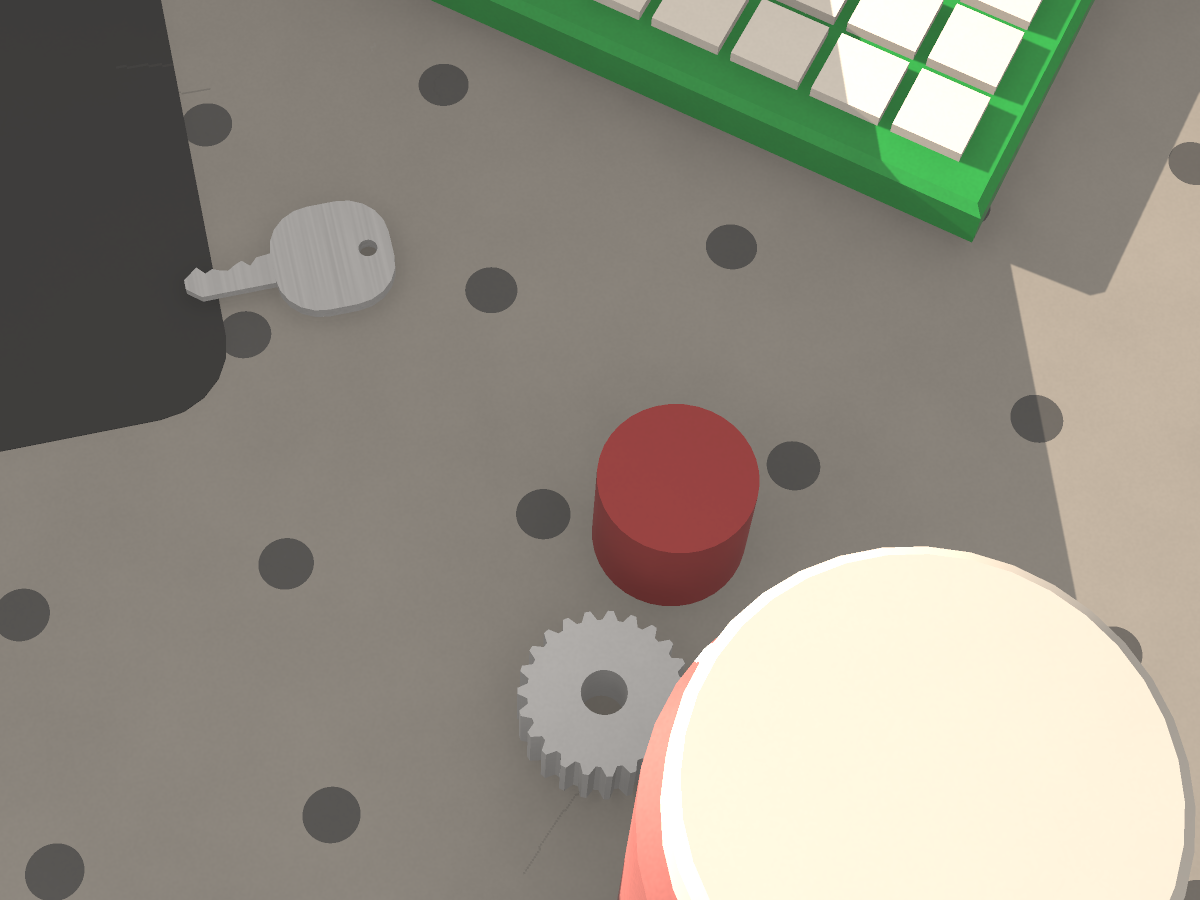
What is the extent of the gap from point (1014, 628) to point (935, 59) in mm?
200

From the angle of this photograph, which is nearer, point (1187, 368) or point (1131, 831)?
point (1131, 831)

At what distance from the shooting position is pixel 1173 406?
0.477 meters

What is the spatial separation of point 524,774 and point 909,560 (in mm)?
135

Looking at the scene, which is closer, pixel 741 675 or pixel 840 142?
pixel 741 675

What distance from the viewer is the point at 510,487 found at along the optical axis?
0.464 meters

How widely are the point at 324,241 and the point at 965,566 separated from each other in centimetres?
20.1

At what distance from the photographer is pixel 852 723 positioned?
1.039 ft

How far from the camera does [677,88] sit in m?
0.493

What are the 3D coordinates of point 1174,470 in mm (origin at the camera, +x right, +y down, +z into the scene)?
(119, 4, 471)

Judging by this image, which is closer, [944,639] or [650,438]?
[944,639]

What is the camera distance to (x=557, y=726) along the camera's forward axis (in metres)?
0.428

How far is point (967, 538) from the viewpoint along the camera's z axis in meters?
0.463

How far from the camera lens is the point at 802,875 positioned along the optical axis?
1.009ft

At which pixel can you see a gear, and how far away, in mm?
(586,675), 432 mm

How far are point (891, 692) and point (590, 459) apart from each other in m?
0.158

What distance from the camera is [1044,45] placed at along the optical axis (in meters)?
0.497

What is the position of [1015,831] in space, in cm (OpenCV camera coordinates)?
(5.7, 5.2, 31.1)
